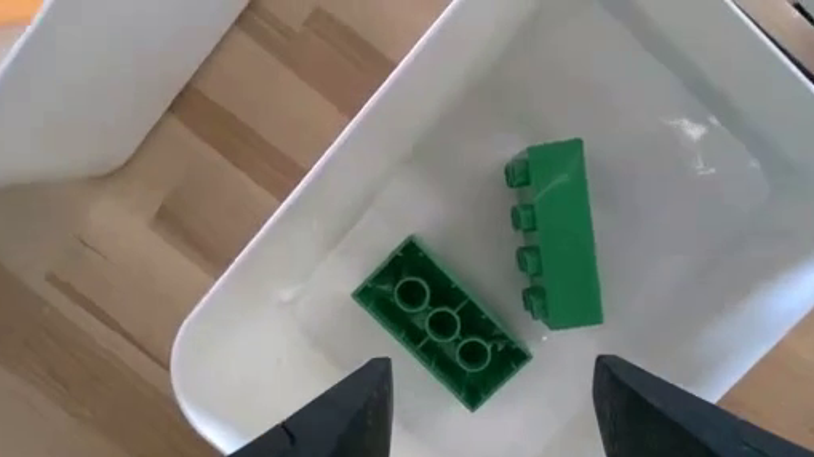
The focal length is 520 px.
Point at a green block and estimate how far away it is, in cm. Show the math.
Location: (413, 296)
Edges: (380, 264), (502, 384)
Apparent span = sqrt((502 - 380)^2 + (384 - 264)^2) = 171 px
Actual span ≈ 6.7 cm
Distance from the camera = focal length * actual span / apparent span = 520 * 6.7 / 171 = 20.4 cm
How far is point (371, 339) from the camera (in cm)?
22.5
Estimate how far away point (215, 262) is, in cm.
22.2
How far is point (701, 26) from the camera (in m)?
0.171
